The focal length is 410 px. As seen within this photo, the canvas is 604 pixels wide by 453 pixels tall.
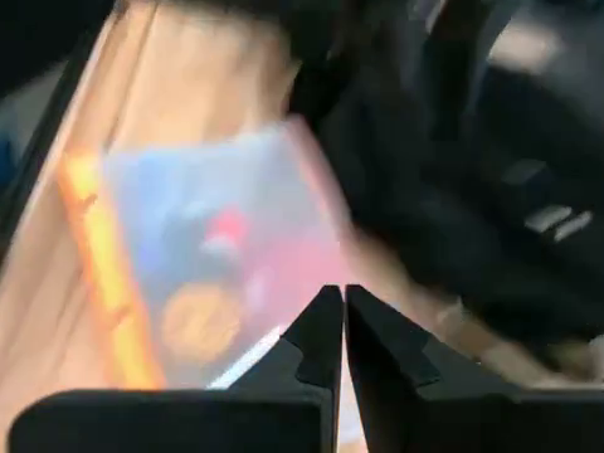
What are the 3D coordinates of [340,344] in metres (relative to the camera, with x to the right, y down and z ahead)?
(0.007, 0.021, 0.072)

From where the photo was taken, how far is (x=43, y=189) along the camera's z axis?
0.380m

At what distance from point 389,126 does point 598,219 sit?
26.8 centimetres

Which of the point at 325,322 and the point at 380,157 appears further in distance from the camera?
the point at 380,157

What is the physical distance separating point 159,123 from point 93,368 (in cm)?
26.5

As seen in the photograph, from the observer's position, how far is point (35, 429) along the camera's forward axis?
35 millimetres

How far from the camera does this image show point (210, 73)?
51.9 centimetres

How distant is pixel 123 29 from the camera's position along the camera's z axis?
1.699 feet

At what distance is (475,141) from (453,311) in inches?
9.46

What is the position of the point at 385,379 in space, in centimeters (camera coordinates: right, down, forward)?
(1.4, 2.6, 7.0)

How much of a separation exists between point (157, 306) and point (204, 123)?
0.735 ft

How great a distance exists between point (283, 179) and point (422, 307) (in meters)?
0.205

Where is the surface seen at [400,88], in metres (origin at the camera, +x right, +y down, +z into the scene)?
(0.054, -0.076, 0.224)

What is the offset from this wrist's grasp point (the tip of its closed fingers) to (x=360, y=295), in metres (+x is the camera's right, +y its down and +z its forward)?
(0.003, -0.003, -0.013)

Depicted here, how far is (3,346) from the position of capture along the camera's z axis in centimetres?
30.7

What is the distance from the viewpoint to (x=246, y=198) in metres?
0.438

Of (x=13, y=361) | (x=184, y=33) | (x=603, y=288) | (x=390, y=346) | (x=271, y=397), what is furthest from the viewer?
(x=184, y=33)

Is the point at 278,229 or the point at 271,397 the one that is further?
the point at 278,229

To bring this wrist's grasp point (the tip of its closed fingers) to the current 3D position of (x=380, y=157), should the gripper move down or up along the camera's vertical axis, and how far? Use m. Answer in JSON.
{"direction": "up", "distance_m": 0.090}

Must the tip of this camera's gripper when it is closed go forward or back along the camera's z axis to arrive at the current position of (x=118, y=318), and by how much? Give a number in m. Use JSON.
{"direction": "forward", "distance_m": 0.231}

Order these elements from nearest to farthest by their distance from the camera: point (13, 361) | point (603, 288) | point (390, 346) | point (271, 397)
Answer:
point (271, 397) < point (390, 346) < point (13, 361) < point (603, 288)

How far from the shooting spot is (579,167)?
19.72 inches

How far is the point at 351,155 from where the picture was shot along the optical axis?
417 mm

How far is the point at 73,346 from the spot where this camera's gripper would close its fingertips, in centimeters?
29.6

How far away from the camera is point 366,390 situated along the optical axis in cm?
8.2

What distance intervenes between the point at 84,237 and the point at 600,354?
552 millimetres

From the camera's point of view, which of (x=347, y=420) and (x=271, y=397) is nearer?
(x=271, y=397)
